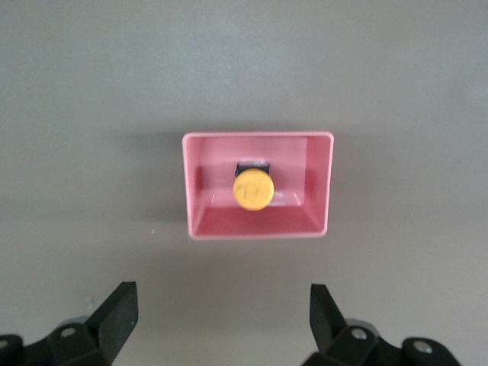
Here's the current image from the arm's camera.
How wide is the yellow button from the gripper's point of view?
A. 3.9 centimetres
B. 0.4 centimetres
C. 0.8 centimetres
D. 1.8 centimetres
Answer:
A. 3.9 centimetres
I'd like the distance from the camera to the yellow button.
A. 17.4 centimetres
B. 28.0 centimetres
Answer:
B. 28.0 centimetres
